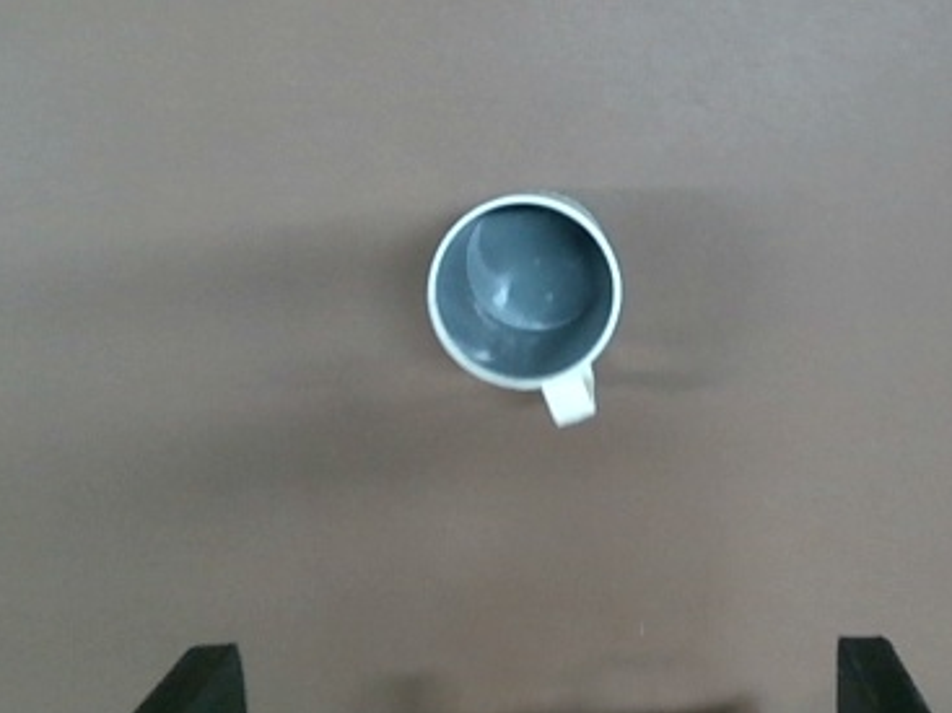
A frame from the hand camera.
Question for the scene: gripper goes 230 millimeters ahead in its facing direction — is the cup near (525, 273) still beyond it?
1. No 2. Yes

2

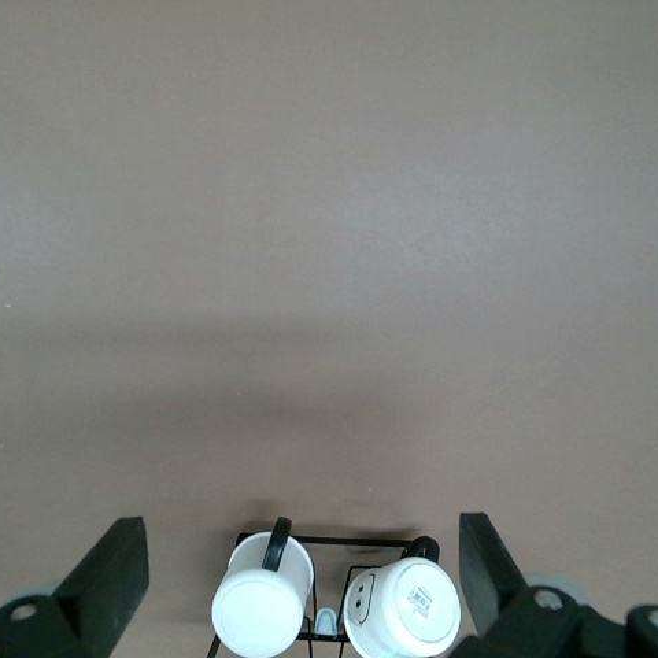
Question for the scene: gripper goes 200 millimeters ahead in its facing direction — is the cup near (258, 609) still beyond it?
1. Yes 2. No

1

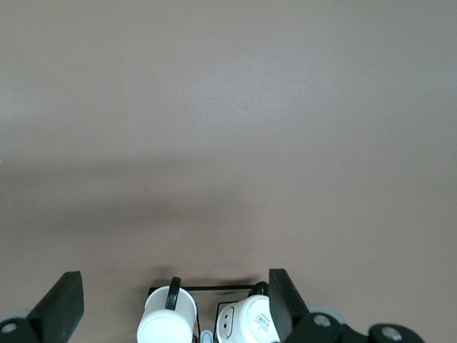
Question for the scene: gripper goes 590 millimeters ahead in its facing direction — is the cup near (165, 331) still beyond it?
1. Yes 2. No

2

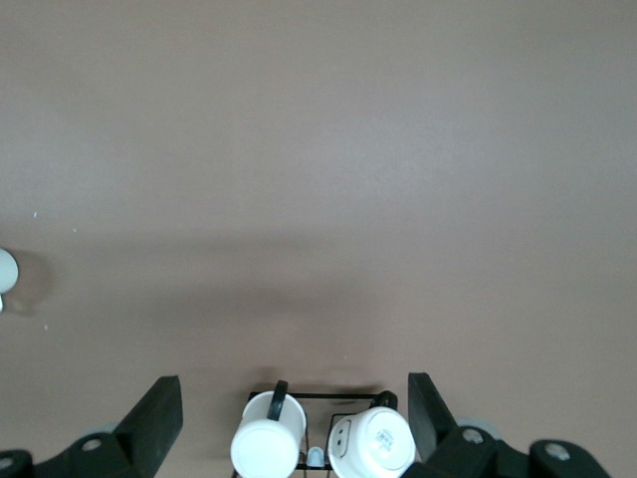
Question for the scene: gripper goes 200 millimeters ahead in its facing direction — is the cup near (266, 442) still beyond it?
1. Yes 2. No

1

